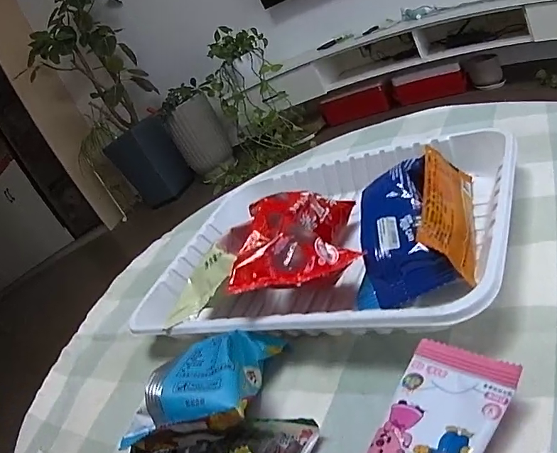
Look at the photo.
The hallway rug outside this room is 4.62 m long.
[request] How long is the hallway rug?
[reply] 4.62 m
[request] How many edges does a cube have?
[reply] 12 edges
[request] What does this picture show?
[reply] Several colourful snack packets lie in and around a white plastic tray on a checked tablecloth, with potted plants and a low white unit in the background.
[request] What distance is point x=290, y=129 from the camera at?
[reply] 218.6 cm
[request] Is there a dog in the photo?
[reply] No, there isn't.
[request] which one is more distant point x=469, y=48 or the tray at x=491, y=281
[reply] point x=469, y=48
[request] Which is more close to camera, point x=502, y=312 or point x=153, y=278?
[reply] point x=502, y=312
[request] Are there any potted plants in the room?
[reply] Yes, there are.
